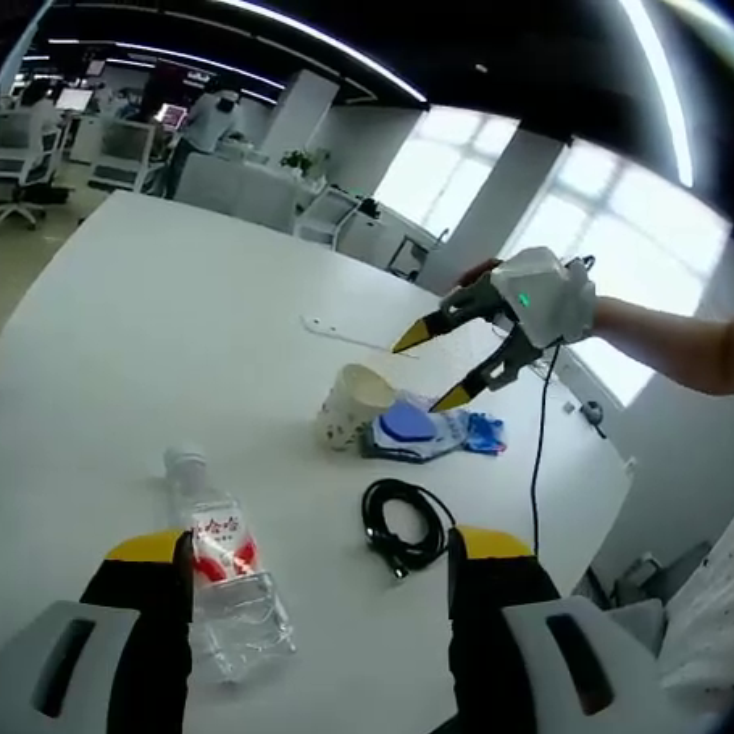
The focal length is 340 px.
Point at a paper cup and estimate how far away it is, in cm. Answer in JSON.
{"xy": [355, 410], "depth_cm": 33.7}
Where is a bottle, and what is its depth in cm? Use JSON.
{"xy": [241, 628], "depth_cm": 16.5}
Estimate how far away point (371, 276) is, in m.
1.099
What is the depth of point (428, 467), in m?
0.437
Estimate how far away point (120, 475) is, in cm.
23.4
